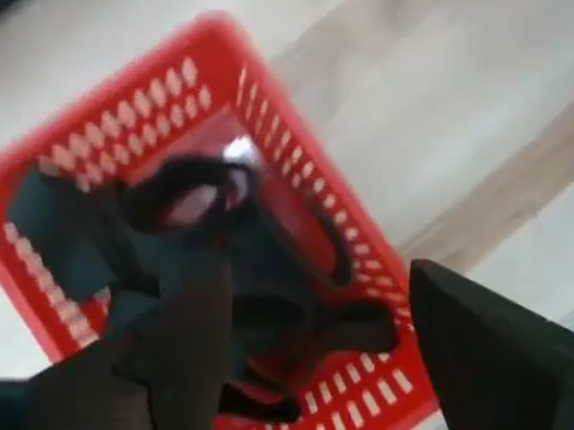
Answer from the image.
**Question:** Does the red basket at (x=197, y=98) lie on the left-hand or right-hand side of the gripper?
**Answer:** left

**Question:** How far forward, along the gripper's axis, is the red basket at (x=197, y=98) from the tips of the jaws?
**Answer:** 10.1 centimetres

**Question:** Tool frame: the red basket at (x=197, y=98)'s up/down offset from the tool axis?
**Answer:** 2.5 centimetres up

